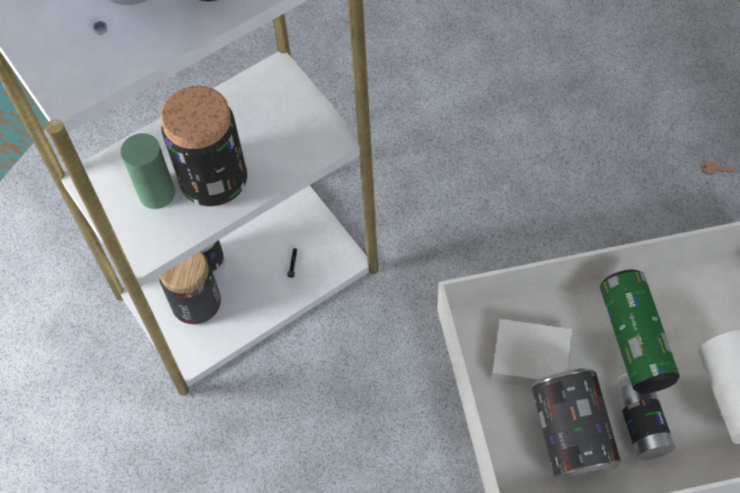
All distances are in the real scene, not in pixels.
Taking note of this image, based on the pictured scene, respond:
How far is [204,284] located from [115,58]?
0.451 m

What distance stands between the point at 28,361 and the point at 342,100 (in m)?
0.535

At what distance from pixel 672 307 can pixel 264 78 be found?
22.33 inches

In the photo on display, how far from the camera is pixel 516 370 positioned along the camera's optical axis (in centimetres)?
129.2

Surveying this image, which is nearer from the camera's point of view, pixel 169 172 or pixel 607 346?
pixel 169 172

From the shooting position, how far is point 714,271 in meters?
1.376

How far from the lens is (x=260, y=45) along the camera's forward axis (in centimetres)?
157.5

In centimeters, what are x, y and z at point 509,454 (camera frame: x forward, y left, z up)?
(127.2, -15.9, -23.8)

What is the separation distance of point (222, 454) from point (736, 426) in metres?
0.573

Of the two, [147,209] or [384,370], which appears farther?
[384,370]

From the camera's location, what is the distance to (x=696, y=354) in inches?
52.10

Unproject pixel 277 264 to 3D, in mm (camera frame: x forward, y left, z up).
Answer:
(1387, 115, -23)

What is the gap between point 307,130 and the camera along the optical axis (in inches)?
45.72

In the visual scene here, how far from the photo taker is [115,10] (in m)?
0.902

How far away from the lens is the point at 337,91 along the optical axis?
1.532m

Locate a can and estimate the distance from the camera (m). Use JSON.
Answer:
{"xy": [575, 424], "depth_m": 1.198}

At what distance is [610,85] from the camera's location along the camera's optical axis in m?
1.521

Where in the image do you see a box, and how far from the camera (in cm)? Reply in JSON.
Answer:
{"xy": [529, 352], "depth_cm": 130.3}

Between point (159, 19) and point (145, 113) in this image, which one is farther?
point (145, 113)
